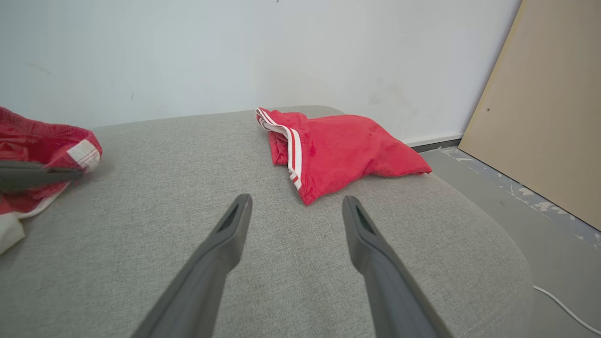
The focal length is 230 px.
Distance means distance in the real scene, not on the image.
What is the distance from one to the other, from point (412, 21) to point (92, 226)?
0.901m

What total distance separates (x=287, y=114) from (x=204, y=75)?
14.74 inches

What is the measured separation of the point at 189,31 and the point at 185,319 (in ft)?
2.100

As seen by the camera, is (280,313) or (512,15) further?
(512,15)

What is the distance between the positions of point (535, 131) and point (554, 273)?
54.0 cm

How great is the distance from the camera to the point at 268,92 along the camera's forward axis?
67.9cm

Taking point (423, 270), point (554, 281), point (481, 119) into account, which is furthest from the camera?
point (481, 119)

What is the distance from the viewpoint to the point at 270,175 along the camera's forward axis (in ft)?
0.904

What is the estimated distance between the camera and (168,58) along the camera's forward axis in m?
0.548

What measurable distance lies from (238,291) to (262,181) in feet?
0.397

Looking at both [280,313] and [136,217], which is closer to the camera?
[280,313]

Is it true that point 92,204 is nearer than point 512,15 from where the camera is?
Yes

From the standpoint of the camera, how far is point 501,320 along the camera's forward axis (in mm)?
178

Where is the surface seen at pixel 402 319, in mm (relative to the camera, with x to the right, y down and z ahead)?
(26, 38, 57)

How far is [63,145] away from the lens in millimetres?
226

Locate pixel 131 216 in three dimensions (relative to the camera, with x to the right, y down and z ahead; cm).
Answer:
(-15.8, 4.5, 21.3)

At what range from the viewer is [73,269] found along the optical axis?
6.73 inches

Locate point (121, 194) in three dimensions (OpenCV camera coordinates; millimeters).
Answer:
(-183, 27, 233)

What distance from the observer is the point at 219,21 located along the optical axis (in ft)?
1.783

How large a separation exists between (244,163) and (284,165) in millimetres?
50

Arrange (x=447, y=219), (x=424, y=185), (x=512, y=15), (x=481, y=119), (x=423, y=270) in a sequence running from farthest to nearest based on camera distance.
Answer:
(x=481, y=119) > (x=512, y=15) > (x=424, y=185) > (x=447, y=219) > (x=423, y=270)

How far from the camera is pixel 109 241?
7.54 inches

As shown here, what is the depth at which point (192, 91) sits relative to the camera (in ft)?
1.989
